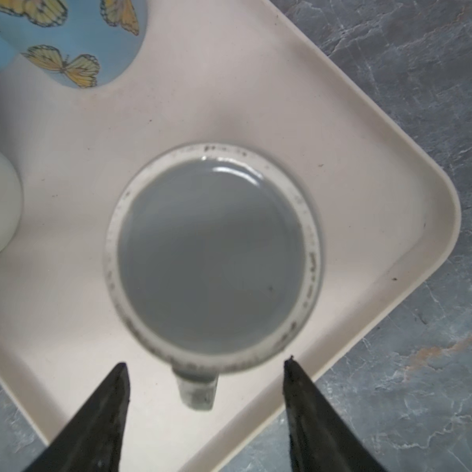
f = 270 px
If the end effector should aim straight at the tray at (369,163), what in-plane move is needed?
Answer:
96 mm right, 51 mm up.
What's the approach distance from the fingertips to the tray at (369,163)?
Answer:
92 mm.
